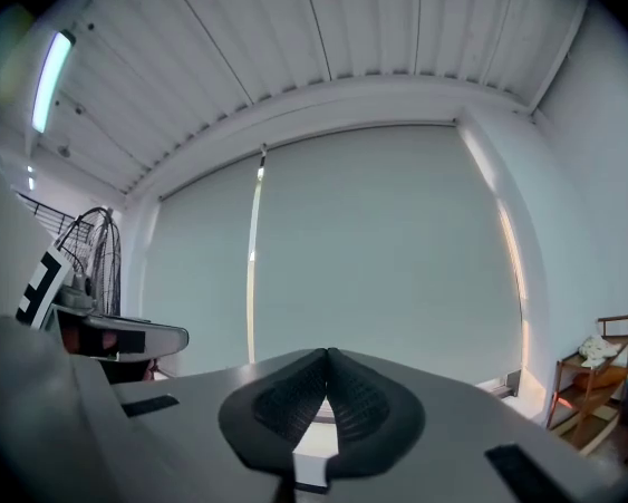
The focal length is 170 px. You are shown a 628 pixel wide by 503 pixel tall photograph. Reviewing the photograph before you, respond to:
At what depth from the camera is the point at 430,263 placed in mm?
912

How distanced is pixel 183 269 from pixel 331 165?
1.70 m

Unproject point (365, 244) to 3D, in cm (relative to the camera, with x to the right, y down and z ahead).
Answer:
(32.9, -4.5, 105.8)

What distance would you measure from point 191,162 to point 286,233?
1.68 metres

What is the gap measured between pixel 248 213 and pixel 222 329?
3.197 feet

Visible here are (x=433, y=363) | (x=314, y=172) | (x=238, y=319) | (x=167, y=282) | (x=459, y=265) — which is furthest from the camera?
(x=167, y=282)

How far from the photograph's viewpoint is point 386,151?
1.22 meters

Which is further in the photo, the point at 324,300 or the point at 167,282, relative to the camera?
the point at 167,282

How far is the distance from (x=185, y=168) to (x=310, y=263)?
2.06 metres

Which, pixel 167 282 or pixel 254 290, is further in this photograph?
pixel 167 282

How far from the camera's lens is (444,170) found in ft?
3.42

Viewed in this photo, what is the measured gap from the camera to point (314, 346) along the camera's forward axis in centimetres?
96.7

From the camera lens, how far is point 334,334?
95.9 centimetres

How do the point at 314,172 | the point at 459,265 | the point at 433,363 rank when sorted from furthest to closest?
the point at 314,172
the point at 459,265
the point at 433,363

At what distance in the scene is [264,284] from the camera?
1.17 m

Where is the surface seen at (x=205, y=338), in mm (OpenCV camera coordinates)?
(-927, 719, 1203)

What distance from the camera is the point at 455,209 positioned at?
0.95 metres

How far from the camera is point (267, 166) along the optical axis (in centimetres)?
151.2

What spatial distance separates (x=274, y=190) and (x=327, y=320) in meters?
1.11

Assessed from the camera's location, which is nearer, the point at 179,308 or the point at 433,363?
the point at 433,363

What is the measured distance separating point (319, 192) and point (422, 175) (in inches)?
31.11

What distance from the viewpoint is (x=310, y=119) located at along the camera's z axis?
1.36 meters

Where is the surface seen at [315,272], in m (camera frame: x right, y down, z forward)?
(0.007, 0.138, 1.098)
